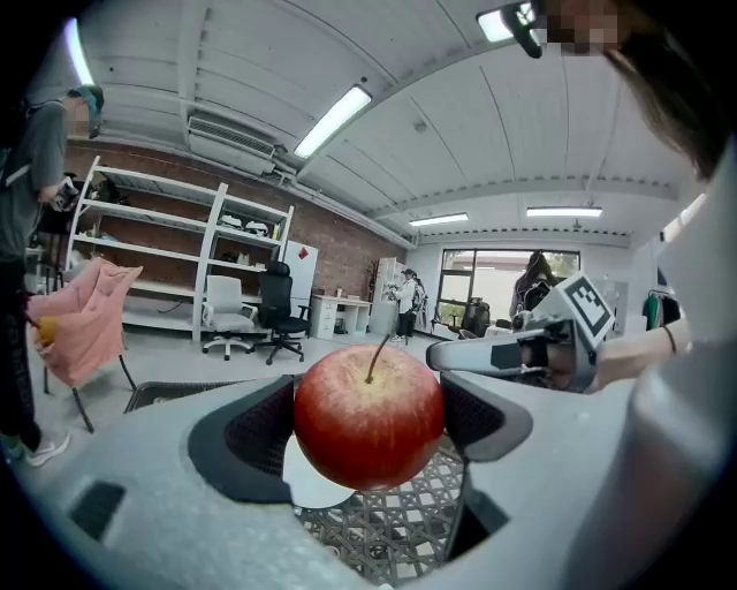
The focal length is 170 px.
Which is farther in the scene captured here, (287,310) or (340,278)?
(340,278)

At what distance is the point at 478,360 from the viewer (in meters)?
0.120

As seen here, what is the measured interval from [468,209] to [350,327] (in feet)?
11.476

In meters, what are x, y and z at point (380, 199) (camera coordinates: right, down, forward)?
(0.250, -1.954, 3.448)

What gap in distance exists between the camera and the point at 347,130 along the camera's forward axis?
5.036 ft

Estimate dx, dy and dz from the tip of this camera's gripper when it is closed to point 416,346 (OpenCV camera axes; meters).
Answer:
(1.024, 1.136, 3.510)

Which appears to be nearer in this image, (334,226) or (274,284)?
(274,284)

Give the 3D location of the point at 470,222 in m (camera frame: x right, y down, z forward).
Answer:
(2.406, -1.630, 3.632)

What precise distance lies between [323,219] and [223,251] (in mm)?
1973

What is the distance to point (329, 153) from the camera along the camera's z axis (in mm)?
2206

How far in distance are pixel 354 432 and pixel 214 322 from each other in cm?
213.7

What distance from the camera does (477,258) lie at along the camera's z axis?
428.5 centimetres

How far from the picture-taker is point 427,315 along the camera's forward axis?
16.419 ft

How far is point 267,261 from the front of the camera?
2704mm

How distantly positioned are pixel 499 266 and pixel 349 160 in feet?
13.905

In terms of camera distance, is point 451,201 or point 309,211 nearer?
point 451,201

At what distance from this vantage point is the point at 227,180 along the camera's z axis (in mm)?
2053

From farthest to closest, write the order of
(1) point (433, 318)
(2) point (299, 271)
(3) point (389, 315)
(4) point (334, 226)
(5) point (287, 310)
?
1. (1) point (433, 318)
2. (3) point (389, 315)
3. (4) point (334, 226)
4. (2) point (299, 271)
5. (5) point (287, 310)

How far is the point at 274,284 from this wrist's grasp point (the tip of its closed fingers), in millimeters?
2363

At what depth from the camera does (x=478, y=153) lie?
5.473ft

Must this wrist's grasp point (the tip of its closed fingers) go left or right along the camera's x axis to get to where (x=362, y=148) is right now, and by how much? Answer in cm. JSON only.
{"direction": "left", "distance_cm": 10.1}

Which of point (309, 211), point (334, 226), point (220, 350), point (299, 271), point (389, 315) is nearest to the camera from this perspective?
point (220, 350)

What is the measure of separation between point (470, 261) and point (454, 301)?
1223 mm

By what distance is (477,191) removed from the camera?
231.2cm

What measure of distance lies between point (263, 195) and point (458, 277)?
5.024 m

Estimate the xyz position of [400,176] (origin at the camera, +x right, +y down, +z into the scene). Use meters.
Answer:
(0.524, -1.924, 2.584)

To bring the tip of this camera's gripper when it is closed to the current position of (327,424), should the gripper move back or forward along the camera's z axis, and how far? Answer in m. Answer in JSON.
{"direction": "back", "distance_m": 0.028}
